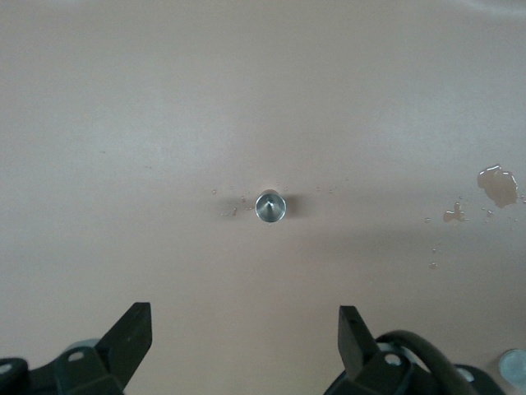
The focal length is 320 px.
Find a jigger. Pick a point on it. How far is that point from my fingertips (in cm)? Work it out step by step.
Where the fingertips would meet: at (245, 321), depth ≈ 16.4 cm
Jigger: at (269, 206), depth ≈ 50.6 cm
Forward = object depth − fingertip depth = 50.6 − 16.4 = 34.2 cm
Right of the fingertips ≈ 1.6 cm
Down from the fingertips ≈ -5.3 cm
Total distance = √(forward² + right² + down²) = √(34.2² + 1.6² + (-5.3)²) = 34.6 cm
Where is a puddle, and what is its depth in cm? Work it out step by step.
Position in the image: (497, 185)
Edge pixels: (488, 196), (511, 173)
Apparent span = √((511 − 488)² + (196 − 173)²) = 33 px
Actual span ≈ 6.1 cm
Depth = focal length × actual span ÷ apparent span = 320 × 6.1 ÷ 33 = 59.2 cm
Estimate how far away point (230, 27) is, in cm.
58.1
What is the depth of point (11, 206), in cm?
62.4
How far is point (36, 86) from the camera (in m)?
0.597
